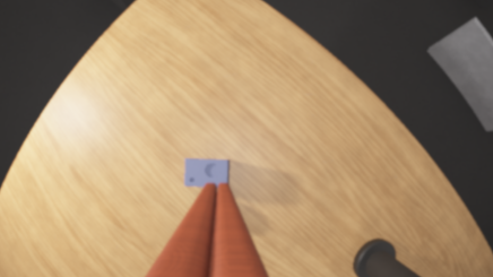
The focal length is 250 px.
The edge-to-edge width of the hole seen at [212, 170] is 0.02 m.
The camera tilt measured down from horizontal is 86 degrees.
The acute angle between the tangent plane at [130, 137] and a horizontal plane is 0 degrees.
